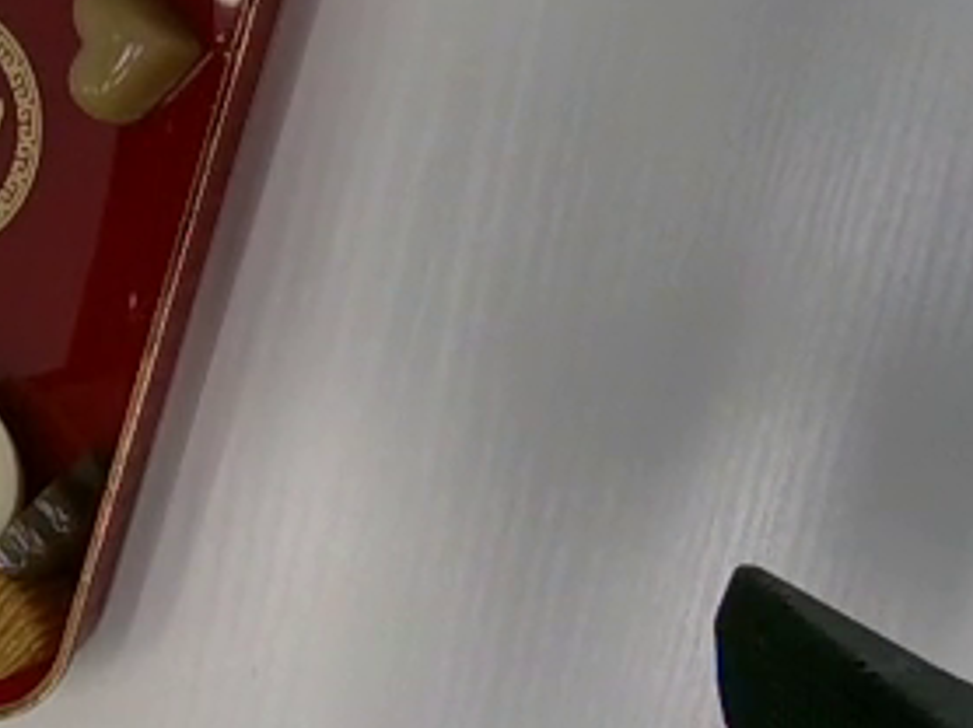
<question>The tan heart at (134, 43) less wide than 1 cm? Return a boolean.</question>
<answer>False</answer>
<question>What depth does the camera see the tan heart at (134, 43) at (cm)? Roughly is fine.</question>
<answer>28 cm.</answer>
